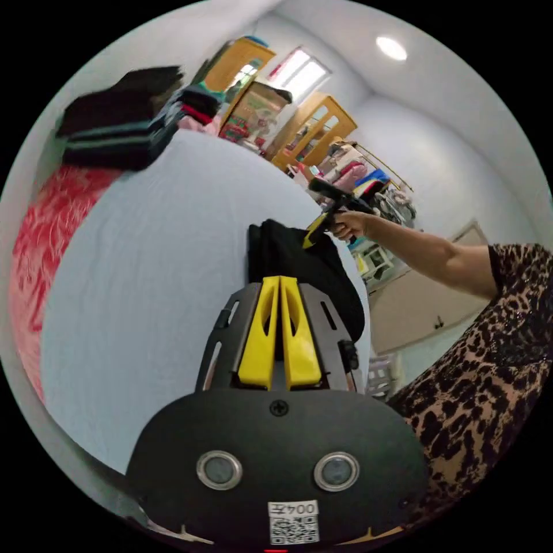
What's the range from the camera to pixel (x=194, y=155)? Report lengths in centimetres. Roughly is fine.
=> 37 cm
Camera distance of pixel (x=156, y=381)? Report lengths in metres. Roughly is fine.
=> 0.13 m
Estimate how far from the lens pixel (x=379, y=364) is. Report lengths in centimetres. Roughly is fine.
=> 119 cm
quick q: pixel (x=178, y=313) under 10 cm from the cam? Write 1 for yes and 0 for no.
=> 0
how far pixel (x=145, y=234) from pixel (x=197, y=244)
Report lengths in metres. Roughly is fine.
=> 0.09 m
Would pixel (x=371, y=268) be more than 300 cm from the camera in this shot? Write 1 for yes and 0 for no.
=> 0
